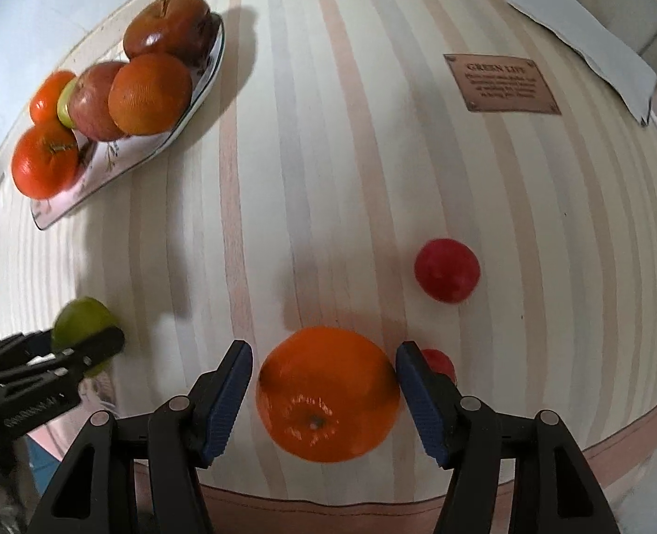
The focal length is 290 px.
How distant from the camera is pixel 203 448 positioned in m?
0.06

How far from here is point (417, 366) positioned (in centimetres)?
9.0

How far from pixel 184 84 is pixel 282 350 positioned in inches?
5.99

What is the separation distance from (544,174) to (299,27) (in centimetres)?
19.2

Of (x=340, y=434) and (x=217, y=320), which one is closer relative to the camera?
(x=340, y=434)

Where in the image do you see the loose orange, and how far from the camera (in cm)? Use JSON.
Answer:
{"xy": [328, 394], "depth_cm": 9.7}

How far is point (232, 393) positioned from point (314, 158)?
0.402ft

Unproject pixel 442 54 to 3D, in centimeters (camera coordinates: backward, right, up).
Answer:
(-13.8, 7.4, 13.7)

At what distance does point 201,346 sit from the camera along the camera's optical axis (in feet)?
0.52

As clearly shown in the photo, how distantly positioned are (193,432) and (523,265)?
0.16 meters

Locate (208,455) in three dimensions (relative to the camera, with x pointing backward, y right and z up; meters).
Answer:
(-0.059, -0.031, -0.049)

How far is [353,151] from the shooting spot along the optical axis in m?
0.15

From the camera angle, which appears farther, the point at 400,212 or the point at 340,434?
the point at 400,212

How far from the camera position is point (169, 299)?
0.542 feet

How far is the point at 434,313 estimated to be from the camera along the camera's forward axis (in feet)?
0.44

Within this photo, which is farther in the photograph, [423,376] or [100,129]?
[100,129]

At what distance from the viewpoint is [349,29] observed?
5.93 inches

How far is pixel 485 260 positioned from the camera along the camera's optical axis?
0.13 m
